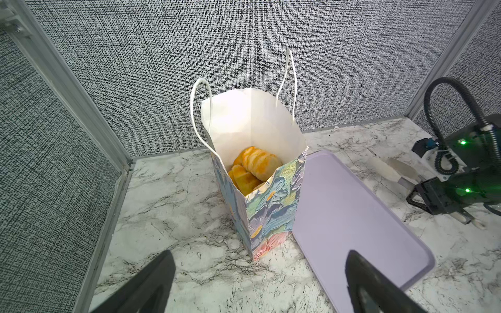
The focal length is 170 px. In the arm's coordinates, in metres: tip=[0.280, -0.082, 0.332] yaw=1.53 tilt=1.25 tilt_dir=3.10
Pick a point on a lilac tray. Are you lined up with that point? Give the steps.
Lilac tray: pixel (345, 220)
Where the gripper would land if it went straight down: below the image
Error right in the image ≈ 0.234 m
Error up in the image ≈ 0.186 m
Image right, in the arm's axes = (cos(yaw), sin(yaw)) = (cos(1.53), sin(1.53)) = (0.041, 0.999)
Image up, in the arm's axes = (-sin(yaw), cos(yaw)) = (-0.999, 0.041)
Move = error right × image right + error up × image up = 0.234 × (0.041, 0.999) + 0.186 × (-0.999, 0.041) = (-0.176, 0.241) m
Goal = tip + move = (0.280, -0.082) + (-0.176, 0.241) = (0.104, 0.159) m
Length of the move = √((-0.176)² + 0.241²) = 0.298 m
Lined up (within 0.02 m)? 0.298 ≥ 0.02, so no
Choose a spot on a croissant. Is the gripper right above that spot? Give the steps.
Croissant: pixel (260, 162)
Where the gripper would land if it went straight down: below the image
Error right in the image ≈ 0.010 m
Error up in the image ≈ 0.235 m
Image right, in the arm's axes = (cos(yaw), sin(yaw)) = (cos(1.53), sin(1.53)) = (0.041, 0.999)
Image up, in the arm's axes = (-sin(yaw), cos(yaw)) = (-0.999, 0.041)
Move = error right × image right + error up × image up = 0.010 × (0.041, 0.999) + 0.235 × (-0.999, 0.041) = (-0.234, 0.020) m
Goal = tip + move = (0.280, -0.082) + (-0.234, 0.020) = (0.046, -0.062) m
Length of the move = √((-0.234)² + 0.020²) = 0.235 m
Lined up (within 0.02 m)? 0.235 ≥ 0.02, so no
